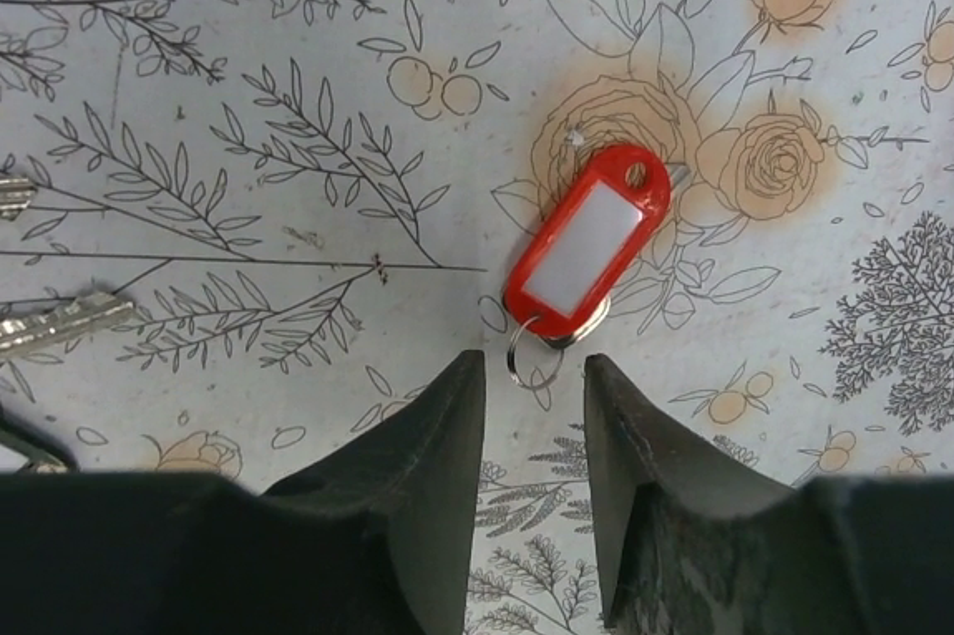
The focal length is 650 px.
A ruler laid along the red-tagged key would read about 4.8 cm.
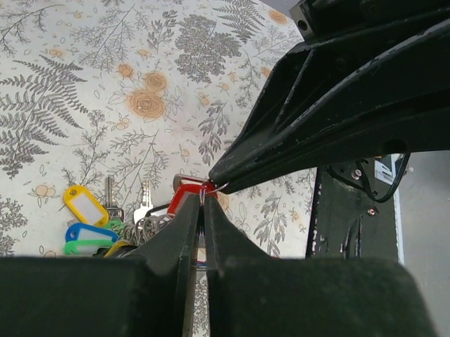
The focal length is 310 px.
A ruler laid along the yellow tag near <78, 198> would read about 4.8 cm.
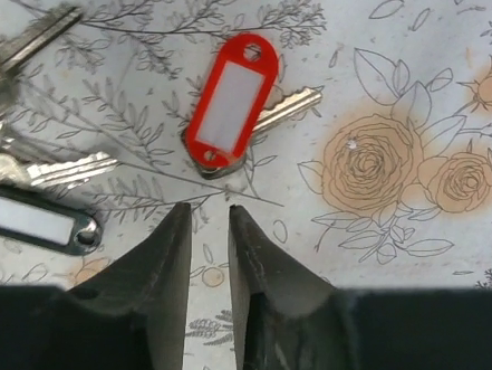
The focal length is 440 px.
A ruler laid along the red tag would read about 4.9 cm.
